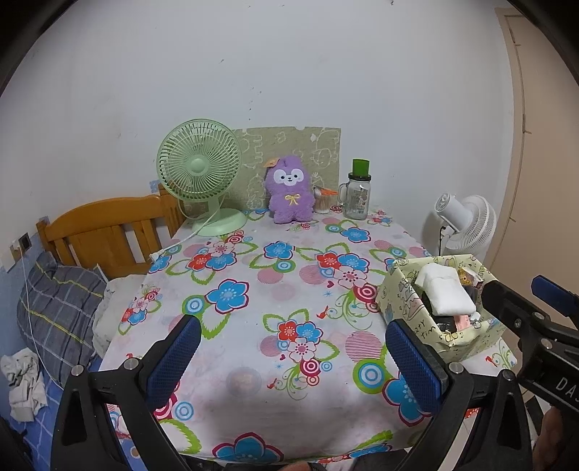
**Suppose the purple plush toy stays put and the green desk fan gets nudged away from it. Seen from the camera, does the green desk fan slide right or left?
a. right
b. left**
b

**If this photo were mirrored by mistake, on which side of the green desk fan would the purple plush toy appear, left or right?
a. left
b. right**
a

